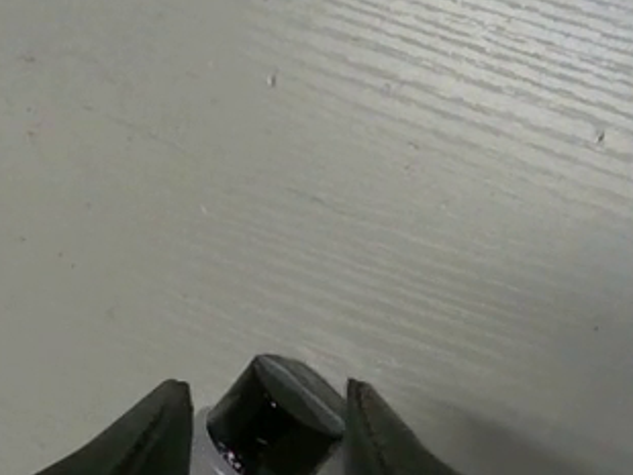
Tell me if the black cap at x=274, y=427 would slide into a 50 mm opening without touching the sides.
yes
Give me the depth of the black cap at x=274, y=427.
It's roughly 179 mm from the lens.
